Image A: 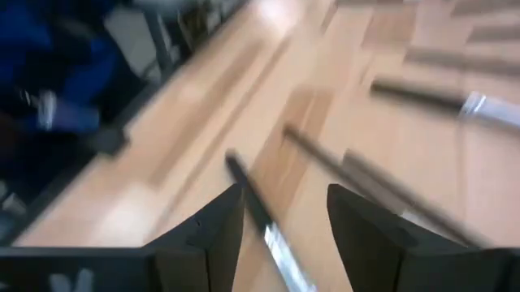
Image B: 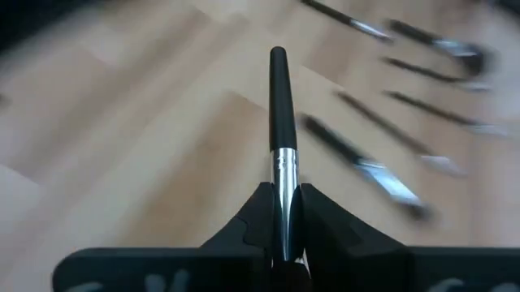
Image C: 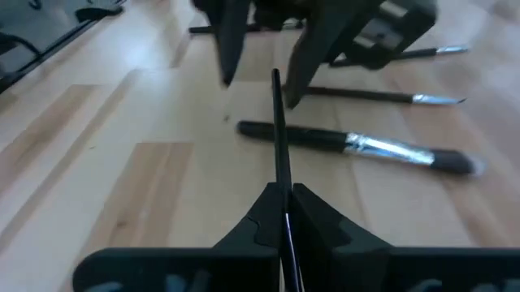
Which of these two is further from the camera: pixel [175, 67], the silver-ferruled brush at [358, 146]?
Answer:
Pixel [175, 67]
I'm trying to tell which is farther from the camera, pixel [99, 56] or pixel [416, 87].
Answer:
Pixel [99, 56]
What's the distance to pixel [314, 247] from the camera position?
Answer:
6.9 centimetres
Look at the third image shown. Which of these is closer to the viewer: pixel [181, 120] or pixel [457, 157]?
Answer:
Pixel [457, 157]
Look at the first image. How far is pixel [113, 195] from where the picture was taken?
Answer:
20.4 centimetres
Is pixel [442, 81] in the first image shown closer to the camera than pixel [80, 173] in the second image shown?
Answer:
Nope
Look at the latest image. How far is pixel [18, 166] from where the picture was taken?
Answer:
15.7 centimetres
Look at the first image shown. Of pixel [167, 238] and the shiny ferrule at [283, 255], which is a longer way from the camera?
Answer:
The shiny ferrule at [283, 255]
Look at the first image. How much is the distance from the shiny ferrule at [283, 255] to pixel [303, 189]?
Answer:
4.6 centimetres
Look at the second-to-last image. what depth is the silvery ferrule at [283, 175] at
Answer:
9.8 centimetres
